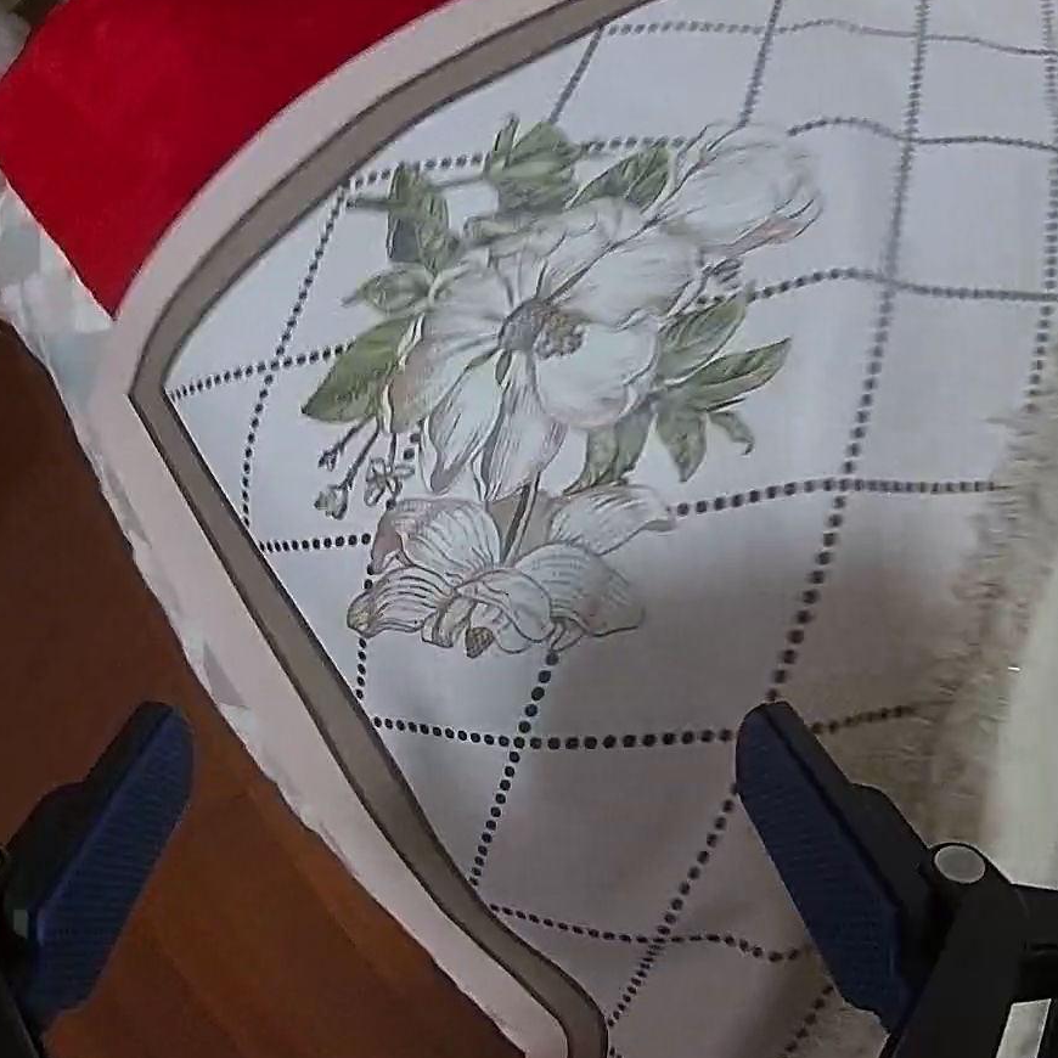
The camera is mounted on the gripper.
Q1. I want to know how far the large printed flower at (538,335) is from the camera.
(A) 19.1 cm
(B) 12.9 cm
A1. (A)

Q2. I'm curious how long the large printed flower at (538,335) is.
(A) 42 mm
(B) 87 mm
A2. (B)

